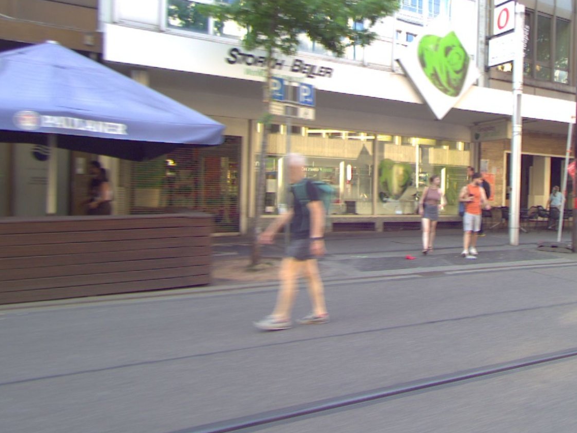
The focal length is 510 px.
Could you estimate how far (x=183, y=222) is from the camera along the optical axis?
7429 mm

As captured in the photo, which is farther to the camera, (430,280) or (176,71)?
(176,71)

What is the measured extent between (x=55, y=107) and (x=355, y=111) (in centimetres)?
896

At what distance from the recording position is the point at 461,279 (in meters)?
7.65

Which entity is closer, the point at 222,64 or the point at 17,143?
the point at 222,64

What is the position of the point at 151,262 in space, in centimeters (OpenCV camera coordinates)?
(-179, 58, 726)

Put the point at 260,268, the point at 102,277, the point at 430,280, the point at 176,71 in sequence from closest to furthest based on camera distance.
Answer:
the point at 102,277, the point at 430,280, the point at 260,268, the point at 176,71

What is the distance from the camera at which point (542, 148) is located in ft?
54.9

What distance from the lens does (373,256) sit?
972 cm

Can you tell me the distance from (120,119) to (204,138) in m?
1.14

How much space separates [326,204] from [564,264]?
615cm

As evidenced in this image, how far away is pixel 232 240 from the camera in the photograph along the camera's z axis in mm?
11845

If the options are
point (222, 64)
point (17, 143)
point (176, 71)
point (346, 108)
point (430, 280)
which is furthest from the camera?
point (346, 108)

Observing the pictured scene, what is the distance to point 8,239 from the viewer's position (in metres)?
6.63

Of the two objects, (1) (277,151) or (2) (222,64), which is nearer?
(2) (222,64)

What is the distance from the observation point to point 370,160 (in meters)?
14.4

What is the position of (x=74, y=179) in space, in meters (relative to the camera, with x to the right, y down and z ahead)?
(-4.49, -0.80, 11.83)

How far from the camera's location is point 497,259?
953 cm

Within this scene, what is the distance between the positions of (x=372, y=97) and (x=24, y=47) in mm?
7474

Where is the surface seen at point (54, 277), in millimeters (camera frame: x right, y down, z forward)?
(-2762, 692, 6745)

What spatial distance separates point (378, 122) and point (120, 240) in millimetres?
9304

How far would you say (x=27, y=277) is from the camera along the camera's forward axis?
6.69 m

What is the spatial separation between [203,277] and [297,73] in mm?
4798
